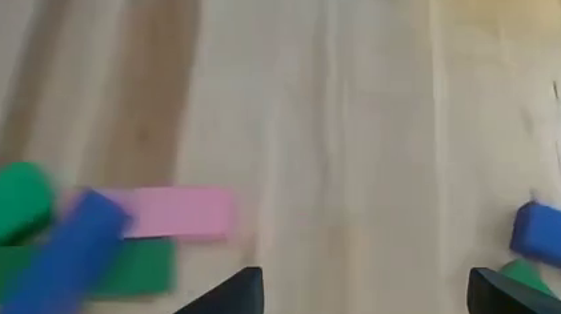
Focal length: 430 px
[request] How far the fingers are from the pink block at pixel (188, 212)?
(1) 202 mm
(2) 115 mm
(3) 65 mm
[reply] 2
[request] Measured only along the gripper's pointing direction, how far away from the fingertips is the slim purple-blue rectangular block at pixel (559, 238)?
(1) 167 mm
(2) 96 mm
[reply] 2
[request] Sideways distance, fingertips to the slim purple-blue rectangular block at pixel (559, 238)?
(1) right by 98 mm
(2) left by 98 mm
[reply] 1
